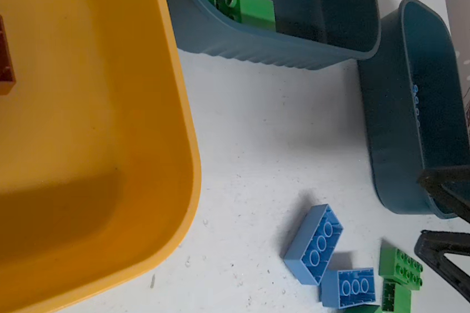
<question>Scanning the photo from its left edge to its right, does the centre come before or after the blue brick seen at <310, 251>?</question>
<answer>Before.</answer>
<question>Would a robot be mistaken if it reported that the green brick seen at <395, 292> appears left of the blue brick seen at <310, 251> in the camera image?</question>
<answer>Yes.</answer>
